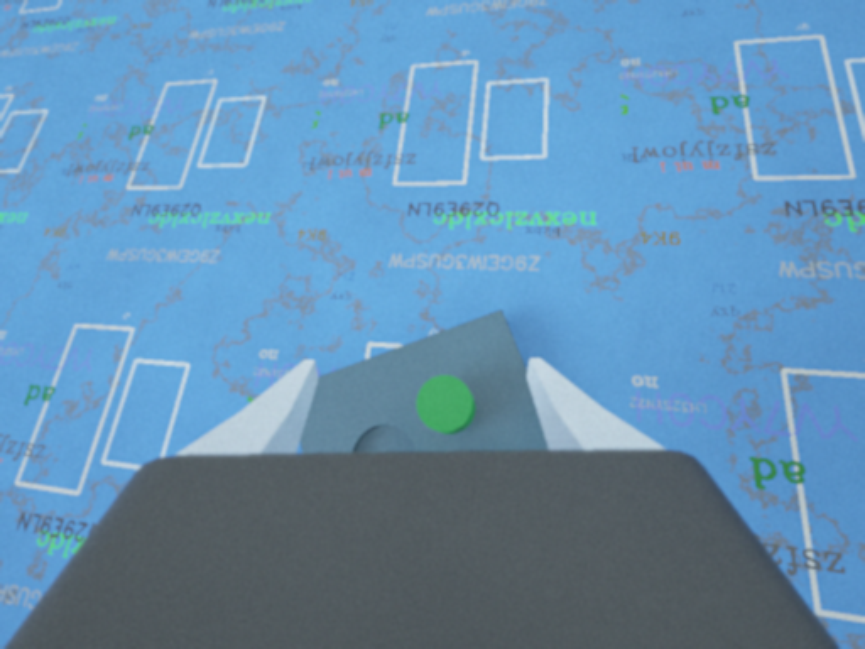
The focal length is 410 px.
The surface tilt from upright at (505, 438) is 90 deg.
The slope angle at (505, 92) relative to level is 0 deg.
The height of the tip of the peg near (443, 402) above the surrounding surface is 1.7 centimeters.
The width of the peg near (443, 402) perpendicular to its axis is 2.2 centimeters.
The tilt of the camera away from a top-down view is 20 deg.
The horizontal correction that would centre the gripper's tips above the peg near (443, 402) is 0.7 centimeters.
